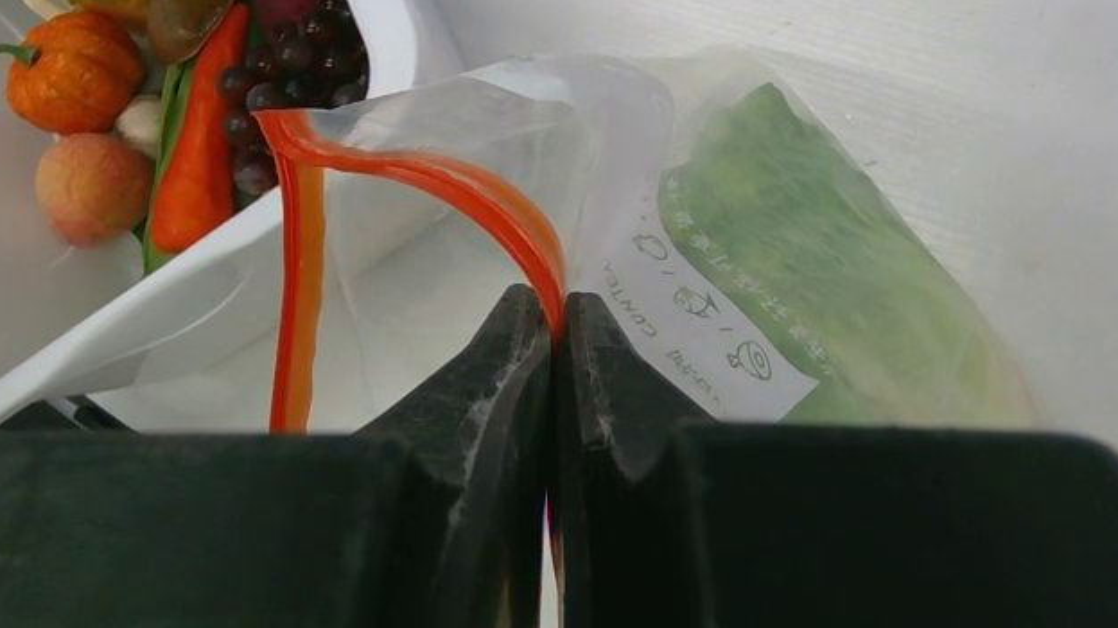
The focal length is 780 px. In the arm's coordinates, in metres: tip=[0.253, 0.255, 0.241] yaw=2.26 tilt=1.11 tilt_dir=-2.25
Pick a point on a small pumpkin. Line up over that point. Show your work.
Small pumpkin: at (78, 65)
Where the gripper would land: (738, 340)
Error right in the image ~ -0.371 m
Error up in the image ~ 0.158 m
Image right, in the arm's axes = (cos(yaw), sin(yaw)) = (cos(2.26), sin(2.26)) = (-0.636, 0.772)
Image up, in the arm's axes = (-sin(yaw), cos(yaw)) = (-0.772, -0.636)
Move = error right * image right + error up * image up = -0.371 * (-0.636, 0.772) + 0.158 * (-0.772, -0.636) = (0.114, -0.387) m
New position = tip + move = (0.253, 0.255) + (0.114, -0.387) = (0.367, -0.132) m
Distance to move = sqrt(0.114**2 + (-0.387)**2) = 0.403 m
Lined up before moving (within 0.02 m)? 0.403 >= 0.02, so no
